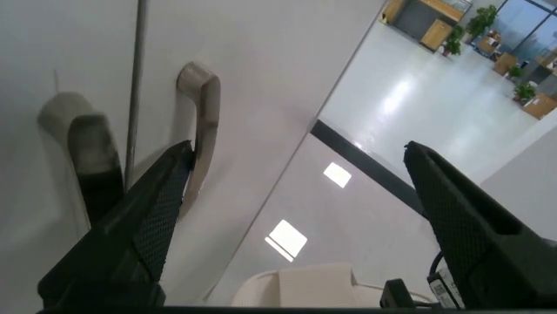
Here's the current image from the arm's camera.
(1) What distance is the spot at pixel column 300, row 288 from the camera at? Reply in plain English.
Solution: Looking through the camera, the spot at pixel column 300, row 288 is about 259 mm away.
(2) What distance separates the spot at pixel column 515, row 163 from the camera? Reply in plain English.
Solution: In camera coordinates, the spot at pixel column 515, row 163 has a depth of 1169 mm.
(3) Tell me if the spot at pixel column 309, row 289 is beyond 200 mm from the camera. Return a boolean.
Solution: True
(4) How far into the scene is the spot at pixel column 270, row 290, counting from the camera? Reply in plain English.
Solution: Seen from the camera, the spot at pixel column 270, row 290 lies at a depth of 269 mm.
